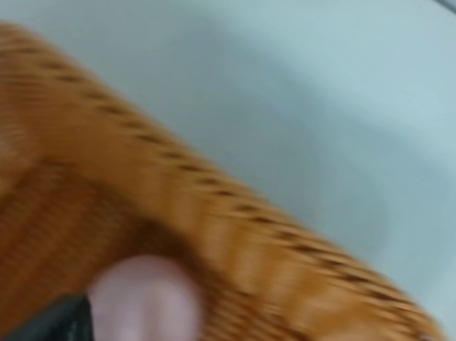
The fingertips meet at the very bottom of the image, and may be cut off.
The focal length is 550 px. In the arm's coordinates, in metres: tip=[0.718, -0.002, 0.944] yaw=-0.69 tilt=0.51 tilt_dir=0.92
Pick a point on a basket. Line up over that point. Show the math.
Basket: pixel (85, 187)
Where the gripper would land: (280, 284)
Gap right in the image ≈ -0.119 m
Gap up in the image ≈ 0.060 m
Image right, in the arm's axes = (cos(yaw), sin(yaw)) = (cos(-0.69), sin(-0.69)) = (0.771, -0.637)
Image up, in the arm's axes = (-sin(yaw), cos(yaw)) = (0.637, 0.771)
Move = gap right × image right + gap up × image up = -0.119 × (0.771, -0.637) + 0.060 × (0.637, 0.771) = (-0.054, 0.122) m
Goal = tip + move = (0.718, -0.002) + (-0.054, 0.122) = (0.664, 0.120) m
Distance to move = √((-0.054)² + 0.122²) = 0.133 m
Already lined up (within 0.02 m)? 0.133 ≥ 0.02, so no
